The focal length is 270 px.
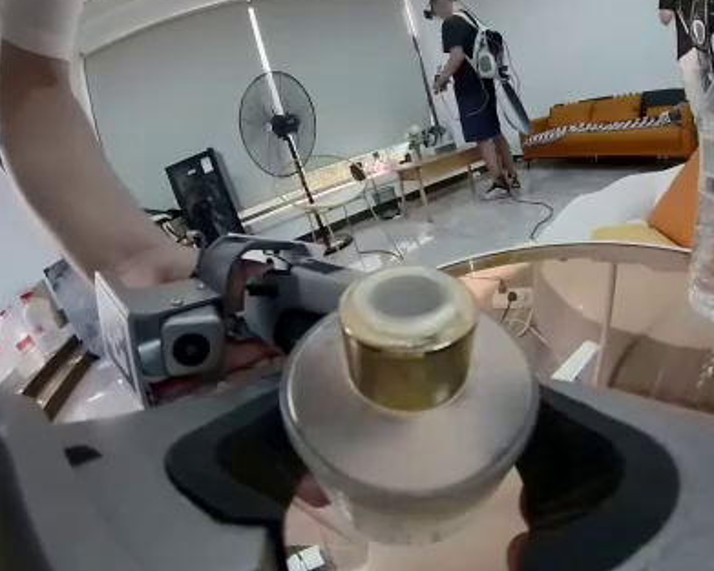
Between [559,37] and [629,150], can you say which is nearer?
[629,150]

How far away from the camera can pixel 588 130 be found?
1679 millimetres

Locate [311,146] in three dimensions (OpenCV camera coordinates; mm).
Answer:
(-399, -1102, 2064)

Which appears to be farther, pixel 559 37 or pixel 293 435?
pixel 559 37

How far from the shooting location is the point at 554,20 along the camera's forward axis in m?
1.64

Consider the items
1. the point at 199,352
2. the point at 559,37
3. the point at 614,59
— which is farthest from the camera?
the point at 559,37

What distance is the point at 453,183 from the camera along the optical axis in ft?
9.88

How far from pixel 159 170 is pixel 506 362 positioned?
321.8cm

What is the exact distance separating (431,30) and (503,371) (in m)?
3.94

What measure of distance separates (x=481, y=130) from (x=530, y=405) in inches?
87.81

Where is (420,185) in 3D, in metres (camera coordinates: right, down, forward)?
(0.495, -0.796, 2.042)

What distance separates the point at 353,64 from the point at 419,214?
1879 mm

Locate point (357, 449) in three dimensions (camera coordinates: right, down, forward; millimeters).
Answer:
(-1, 48, 77)

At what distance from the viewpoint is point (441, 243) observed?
1694 mm

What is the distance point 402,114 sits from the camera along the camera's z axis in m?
2.84

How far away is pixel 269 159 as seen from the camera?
228.6 cm

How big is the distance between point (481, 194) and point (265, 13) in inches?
114.69

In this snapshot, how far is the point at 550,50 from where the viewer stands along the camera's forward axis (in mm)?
1898

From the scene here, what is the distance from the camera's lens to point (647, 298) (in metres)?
0.26

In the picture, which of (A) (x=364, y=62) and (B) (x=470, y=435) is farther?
(A) (x=364, y=62)

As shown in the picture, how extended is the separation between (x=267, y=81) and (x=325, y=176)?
1132 mm

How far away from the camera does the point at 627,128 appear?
1348 millimetres

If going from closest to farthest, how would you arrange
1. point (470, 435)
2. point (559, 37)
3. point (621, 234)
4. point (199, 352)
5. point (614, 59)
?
point (470, 435) < point (199, 352) < point (621, 234) < point (614, 59) < point (559, 37)
